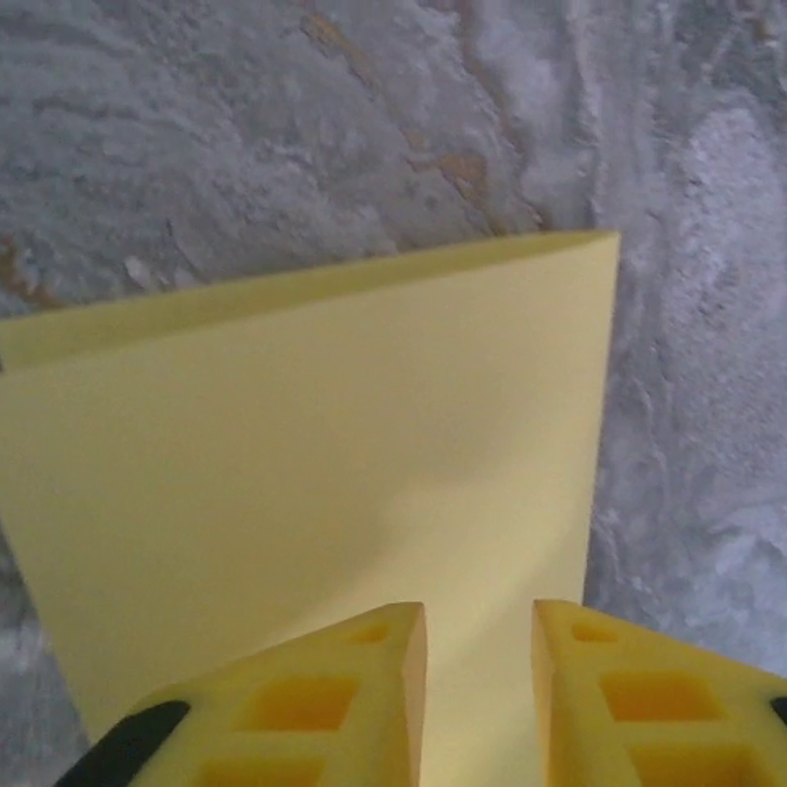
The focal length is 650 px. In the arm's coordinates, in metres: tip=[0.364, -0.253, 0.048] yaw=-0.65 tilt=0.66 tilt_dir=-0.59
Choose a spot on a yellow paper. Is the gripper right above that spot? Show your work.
Yellow paper: at (250, 471)
Where the gripper would land: (379, 545)
Gap right in the picture ~ -0.020 m
Gap up in the picture ~ 0.023 m
Picture right, in the arm's axes = (cos(yaw), sin(yaw)) = (cos(-0.65), sin(-0.65)) = (0.796, -0.605)
Picture up, in the arm's axes = (-sin(yaw), cos(yaw)) = (0.605, 0.796)
Move = gap right * picture right + gap up * picture up = -0.020 * (0.796, -0.605) + 0.023 * (0.605, 0.796) = (-0.002, 0.030) m
Target = tip + move = (0.364, -0.253) + (-0.002, 0.030) = (0.362, -0.223) m
Length of the move = sqrt((-0.002)**2 + 0.030**2) = 0.030 m
Lined up (within 0.02 m)? 0.030 >= 0.02, so no
